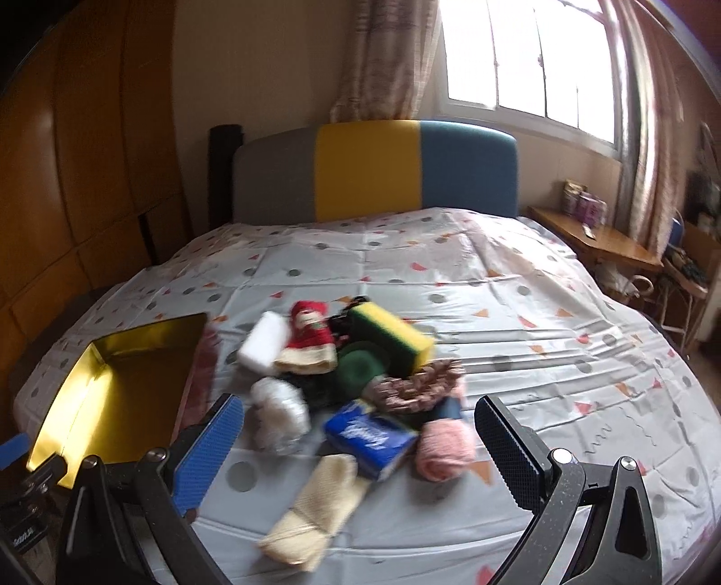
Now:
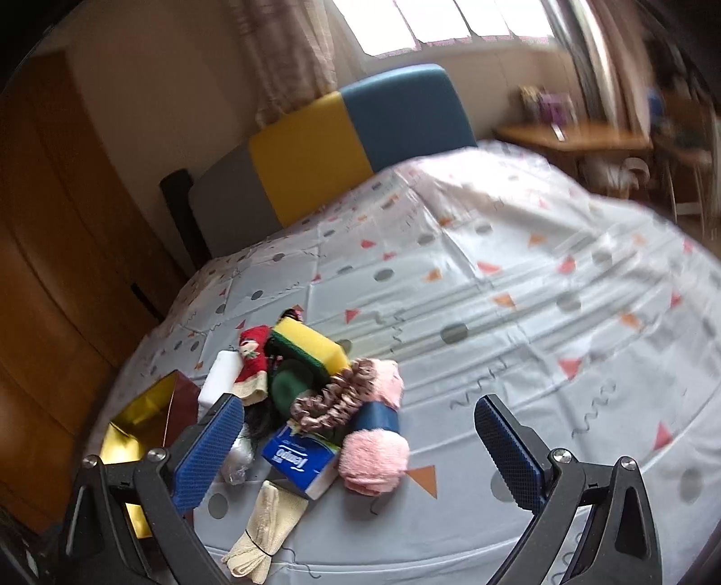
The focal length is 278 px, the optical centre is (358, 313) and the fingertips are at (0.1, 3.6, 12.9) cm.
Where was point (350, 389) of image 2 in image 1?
[442, 381]
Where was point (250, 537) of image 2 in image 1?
[306, 517]
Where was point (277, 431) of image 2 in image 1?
[342, 408]
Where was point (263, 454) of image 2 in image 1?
[324, 427]
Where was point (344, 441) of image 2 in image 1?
[425, 426]
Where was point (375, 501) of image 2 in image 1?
[440, 486]
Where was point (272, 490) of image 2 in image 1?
[350, 464]
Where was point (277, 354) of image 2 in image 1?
[343, 333]
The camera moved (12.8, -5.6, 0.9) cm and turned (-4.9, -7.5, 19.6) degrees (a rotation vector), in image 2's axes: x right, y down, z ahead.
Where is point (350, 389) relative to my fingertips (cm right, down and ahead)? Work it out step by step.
Same point in image 1: (442, 381)
Lens distortion: small
Without the rotation = (442, 381) rotated by (4.9, 7.5, -19.6) degrees = (497, 320)
Shift in x = 497 − 350 = 147 px
Pixels from centre = 497 − 358 = 139 px
Depth = (focal length × move right − pixels from centre × move ahead) ÷ shift = (278 × 12.8 − 139 × 0.9) ÷ 147 = (3558.4 − 125.1) ÷ 147 = 3433.3 ÷ 147 = 23.4 cm
Right of the camera ≈ -0.7 cm
Down from the camera ≈ 6.6 cm
From the fingertips = (right, down, depth) − fingertips = (-0.7, 6.6, 23.4) − (0.1, 3.6, 12.9) = (-0.8, 3.0, 10.5) cm
Would the fingertips close on that exact spot? no
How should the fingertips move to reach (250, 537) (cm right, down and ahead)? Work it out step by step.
Same point in image 1: (306, 517)
Lens distortion: too large to triangulate
Estimated depth ≈ 17.0 cm
Right of the camera ≈ -9.5 cm
Down from the camera ≈ 19.8 cm
From the fingertips = (right, down, depth) − fingertips = (-9.5, 19.8, 17.0) − (0.1, 3.6, 12.9) = (-9.6, 16.2, 4.1) cm
Would the fingertips close on that exact spot? no
